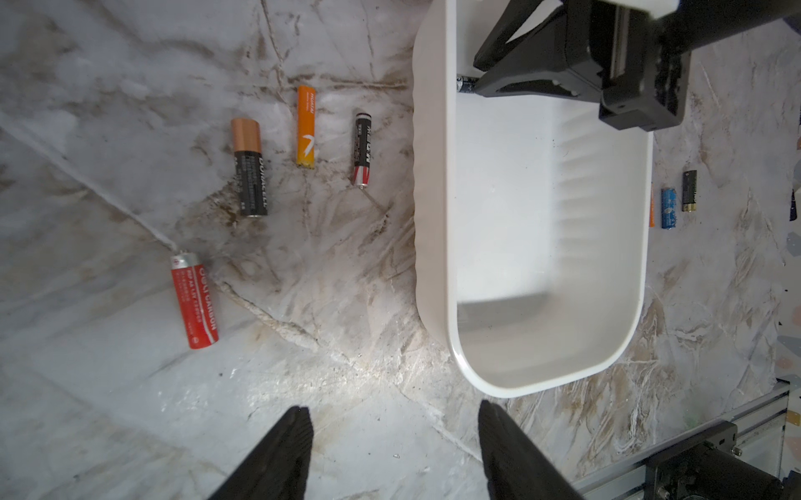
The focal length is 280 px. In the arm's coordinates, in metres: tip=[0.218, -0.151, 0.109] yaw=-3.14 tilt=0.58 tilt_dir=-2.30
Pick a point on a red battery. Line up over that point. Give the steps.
Red battery: pixel (190, 278)
Spot straight below the gripper: (336, 334)
Gap right in the image: about -0.077 m
Gap up in the image: about 0.039 m
Image right, in the arm's axes = (cos(yaw), sin(yaw)) = (cos(-3.14), sin(-3.14)) = (-1.000, -0.002)
Image up, in the arm's axes = (-sin(yaw), cos(yaw)) = (0.002, -1.000)
Move = gap right * image right + gap up * image up = -0.077 * (-1.000, -0.002) + 0.039 * (0.002, -1.000) = (0.077, -0.039) m
Target = tip + move = (0.218, -0.151) + (0.077, -0.039) = (0.295, -0.190) m
Length of the move = sqrt(0.077^2 + (-0.039)^2) = 0.086 m
Lined up to begin with (within 0.02 m)? 0.086 >= 0.02, so no
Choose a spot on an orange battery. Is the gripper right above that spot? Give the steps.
Orange battery: pixel (307, 96)
Spot straight below the gripper: (336, 334)
Gap right in the image: about -0.018 m
Gap up in the image: about 0.136 m
Image right, in the arm's axes = (cos(yaw), sin(yaw)) = (cos(-3.14), sin(-3.14)) = (-1.000, -0.002)
Image up, in the arm's axes = (-sin(yaw), cos(yaw)) = (0.002, -1.000)
Move = gap right * image right + gap up * image up = -0.018 * (-1.000, -0.002) + 0.136 * (0.002, -1.000) = (0.018, -0.136) m
Target = tip + move = (0.218, -0.151) + (0.018, -0.136) = (0.236, -0.287) m
Length of the move = sqrt(0.018^2 + (-0.136)^2) = 0.137 m
Lined up (within 0.02 m)? 0.137 >= 0.02, so no
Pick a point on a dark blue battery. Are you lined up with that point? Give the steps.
Dark blue battery: pixel (668, 193)
Spot straight below the gripper: (336, 334)
Gap right in the image: about 0.362 m
Gap up in the image: about 0.108 m
Image right, in the arm's axes = (cos(yaw), sin(yaw)) = (cos(-3.14), sin(-3.14)) = (-1.000, -0.002)
Image up, in the arm's axes = (-sin(yaw), cos(yaw)) = (0.002, -1.000)
Move = gap right * image right + gap up * image up = 0.362 * (-1.000, -0.002) + 0.108 * (0.002, -1.000) = (-0.362, -0.109) m
Target = tip + move = (0.218, -0.151) + (-0.362, -0.109) = (-0.144, -0.260) m
Length of the move = sqrt((-0.362)^2 + (-0.109)^2) = 0.378 m
Lined up (within 0.02 m)? 0.378 >= 0.02, so no
